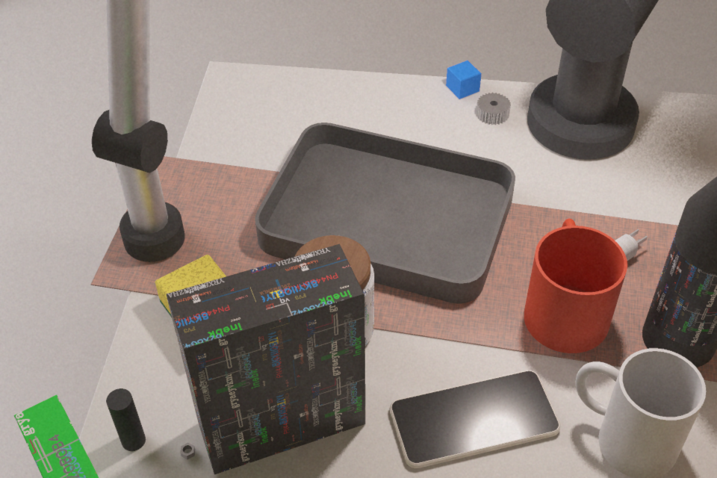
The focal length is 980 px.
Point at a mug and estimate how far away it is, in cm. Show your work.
Pixel: (578, 271)
Edge pixels: (554, 350), (591, 228)
Size in the image = sqrt((591 - 554)**2 + (350 - 228)**2) = 127 px
Actual size ~ 13.2 cm
Depth = focal length * actual size / size in the image = 980 * 13.2 / 127 = 101.9 cm
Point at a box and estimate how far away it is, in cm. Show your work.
Pixel: (274, 355)
Edge pixels: (189, 384), (364, 333)
Size in the image = sqrt((364 - 189)**2 + (384 - 333)**2) = 182 px
Actual size ~ 15.5 cm
Depth = focal length * actual size / size in the image = 980 * 15.5 / 182 = 83.5 cm
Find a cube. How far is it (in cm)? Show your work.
Pixel: (463, 79)
Edge pixels: (447, 86), (480, 72)
Size in the image = sqrt((480 - 447)**2 + (86 - 72)**2) = 36 px
Actual size ~ 4.8 cm
Depth = focal length * actual size / size in the image = 980 * 4.8 / 36 = 130.7 cm
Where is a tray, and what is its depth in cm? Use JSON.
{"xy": [391, 208], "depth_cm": 115.6}
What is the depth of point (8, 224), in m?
2.211
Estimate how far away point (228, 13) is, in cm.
273.7
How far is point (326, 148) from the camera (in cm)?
122.5
